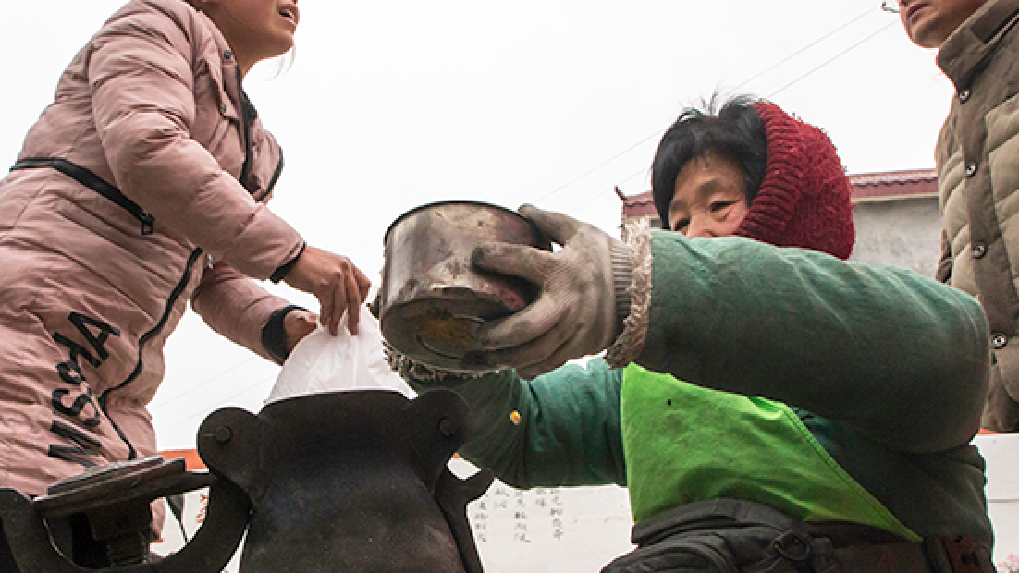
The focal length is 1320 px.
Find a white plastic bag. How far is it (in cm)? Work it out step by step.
Location: (339, 363)
Endpoints: (278, 376), (385, 353)
Size in the image = sqrt((385 - 278)^2 + (376 - 353)^2) = 109 px
Physical size ≈ 13.0 cm
Distance = focal length * physical size / size in the image = 1320 * 13.0 / 109 = 157.4 cm
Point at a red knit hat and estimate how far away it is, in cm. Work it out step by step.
Location: (801, 189)
Endpoints: (775, 106), (816, 250)
Size in the image = sqrt((816 - 775)^2 + (250 - 106)^2) = 150 px
Physical size ≈ 18.7 cm
Distance = focal length * physical size / size in the image = 1320 * 18.7 / 150 = 164.6 cm
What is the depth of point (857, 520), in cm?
137.9
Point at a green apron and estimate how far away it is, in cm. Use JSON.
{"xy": [785, 481], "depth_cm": 141.9}
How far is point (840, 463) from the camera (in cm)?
142.0
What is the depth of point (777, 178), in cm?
162.9
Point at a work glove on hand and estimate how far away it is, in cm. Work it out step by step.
Location: (561, 298)
Endpoints: (505, 366), (603, 231)
Size in the image = sqrt((603 - 505)^2 + (366 - 231)^2) = 167 px
Physical size ≈ 14.0 cm
Distance = focal length * physical size / size in the image = 1320 * 14.0 / 167 = 110.7 cm
